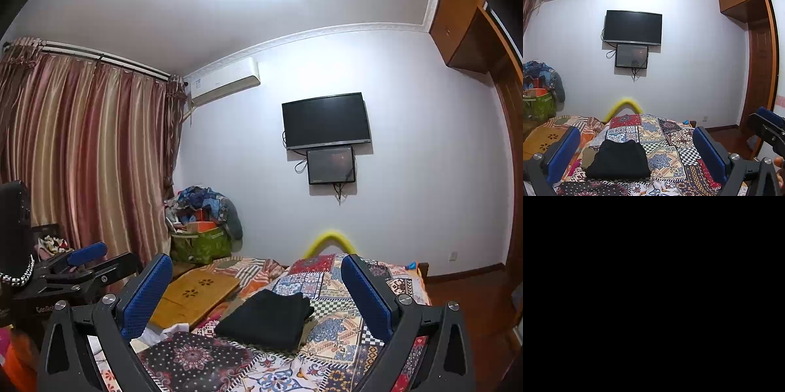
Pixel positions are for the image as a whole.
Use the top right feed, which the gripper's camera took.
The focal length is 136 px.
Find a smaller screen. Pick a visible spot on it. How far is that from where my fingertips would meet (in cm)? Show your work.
Where the fingertips would meet: at (636, 125), depth ≈ 13.1 cm
Smaller screen: at (631, 55), depth ≈ 163.2 cm
Ahead = object depth - fingertip depth = 163.2 - 13.1 = 150.1 cm
Right of the fingertips ≈ -6.6 cm
Down from the fingertips ≈ -45.1 cm
Straight-line distance = sqrt(ahead^2 + right^2 + down^2) = sqrt(150.1^2 + (-6.6)^2 + (-45.1)^2) = 156.9 cm
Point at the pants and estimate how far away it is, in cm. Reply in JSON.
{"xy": [619, 161], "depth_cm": 51.6}
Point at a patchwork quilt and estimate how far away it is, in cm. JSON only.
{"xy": [658, 185], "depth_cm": 41.0}
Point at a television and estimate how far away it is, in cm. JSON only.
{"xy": [633, 27], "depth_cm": 156.9}
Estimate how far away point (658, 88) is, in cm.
181.4
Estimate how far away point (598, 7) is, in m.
1.542
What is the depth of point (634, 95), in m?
1.800
